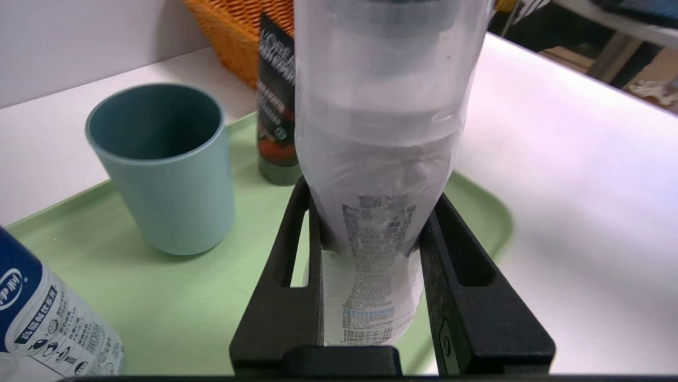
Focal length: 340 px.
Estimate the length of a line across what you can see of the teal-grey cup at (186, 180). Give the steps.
Real size ≈ 11.8 cm
Edges: (133, 87), (222, 241)
Apparent size = √((222 − 133)² + (241 − 87)²) = 178 px
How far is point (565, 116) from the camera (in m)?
0.456
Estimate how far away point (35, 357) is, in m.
0.131
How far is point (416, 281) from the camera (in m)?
0.155
